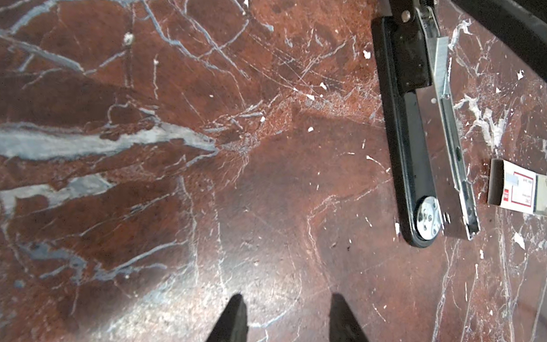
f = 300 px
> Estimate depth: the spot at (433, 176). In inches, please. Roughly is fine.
8 inches.
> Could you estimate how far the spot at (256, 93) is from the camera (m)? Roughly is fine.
0.15 metres.
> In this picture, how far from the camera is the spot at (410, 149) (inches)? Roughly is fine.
8 inches.
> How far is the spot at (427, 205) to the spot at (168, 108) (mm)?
180 millimetres.
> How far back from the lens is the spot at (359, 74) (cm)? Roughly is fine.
18 centimetres.
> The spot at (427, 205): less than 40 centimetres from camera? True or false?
True.
